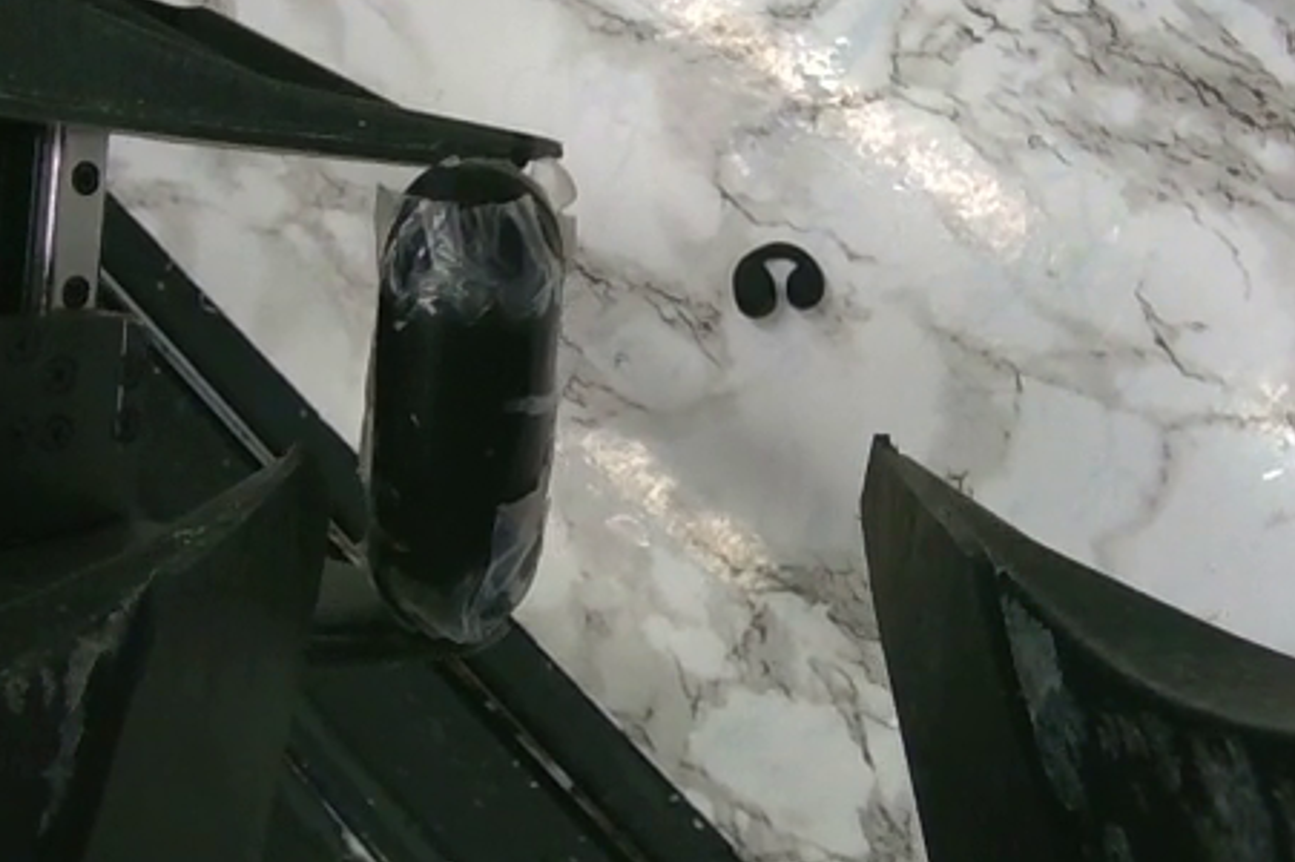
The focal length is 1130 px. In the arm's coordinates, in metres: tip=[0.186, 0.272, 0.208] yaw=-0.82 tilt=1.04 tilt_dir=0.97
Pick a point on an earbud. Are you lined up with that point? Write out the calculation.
Earbud: pixel (753, 283)
Spot straight below the gripper: (845, 477)
Gap right in the image ≈ -0.023 m
Gap up in the image ≈ 0.057 m
Image right, in the arm's axes = (cos(yaw), sin(yaw)) = (cos(-0.82), sin(-0.82)) = (0.682, -0.731)
Image up, in the arm's axes = (-sin(yaw), cos(yaw)) = (0.731, 0.682)
Move = gap right · image right + gap up · image up = -0.023 · (0.682, -0.731) + 0.057 · (0.731, 0.682) = (0.026, 0.056) m
New position = tip + move = (0.186, 0.272) + (0.026, 0.056) = (0.212, 0.328) m
Length of the move = √(0.026² + 0.056²) = 0.062 m
Lined up (within 0.02 m)? 0.062 ≥ 0.02, so no
